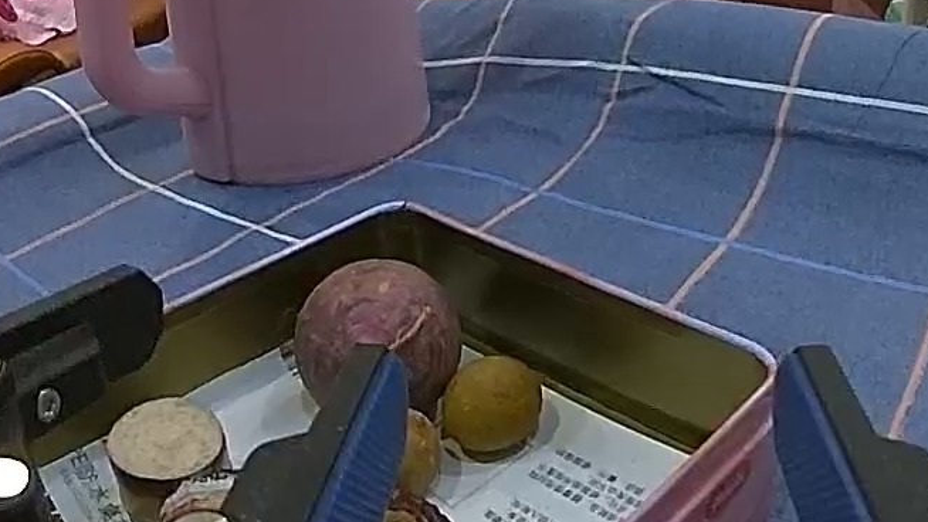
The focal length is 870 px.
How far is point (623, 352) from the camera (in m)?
0.241
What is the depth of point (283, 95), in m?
0.399
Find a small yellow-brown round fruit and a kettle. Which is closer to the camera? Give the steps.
Small yellow-brown round fruit: pixel (491, 413), depth ≈ 22.9 cm
Kettle: pixel (294, 74), depth ≈ 39.8 cm
Comparison: 22.9 < 39.8
Answer: small yellow-brown round fruit
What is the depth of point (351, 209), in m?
0.378
